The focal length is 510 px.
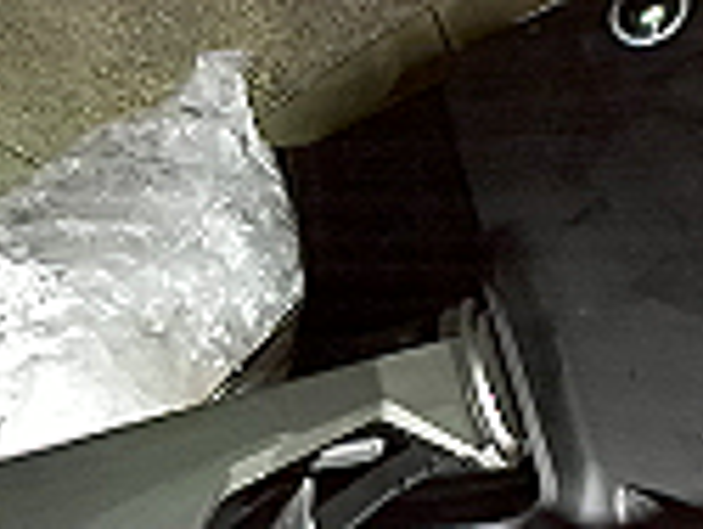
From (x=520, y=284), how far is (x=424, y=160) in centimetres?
15.0

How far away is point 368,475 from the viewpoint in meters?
0.27

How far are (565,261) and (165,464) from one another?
32.5 centimetres

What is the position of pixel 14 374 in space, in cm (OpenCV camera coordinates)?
(-16.9, 5.5, 27.2)

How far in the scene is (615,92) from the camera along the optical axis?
1.273 ft

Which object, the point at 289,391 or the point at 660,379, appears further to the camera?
the point at 660,379

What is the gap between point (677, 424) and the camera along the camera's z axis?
13.34 inches

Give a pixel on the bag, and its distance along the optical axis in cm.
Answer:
[137, 256], 31.3 cm

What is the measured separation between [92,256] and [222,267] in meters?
0.09

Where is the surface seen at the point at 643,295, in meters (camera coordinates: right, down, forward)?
(0.217, 0.023, 0.358)

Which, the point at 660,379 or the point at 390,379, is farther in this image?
the point at 660,379

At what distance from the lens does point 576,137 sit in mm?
401

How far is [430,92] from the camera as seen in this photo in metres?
0.48

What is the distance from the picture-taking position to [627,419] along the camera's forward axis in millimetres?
354

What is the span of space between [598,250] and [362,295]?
21.2cm

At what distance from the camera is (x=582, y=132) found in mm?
398

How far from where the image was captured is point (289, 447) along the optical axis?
0.21m

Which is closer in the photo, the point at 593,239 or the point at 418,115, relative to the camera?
the point at 593,239
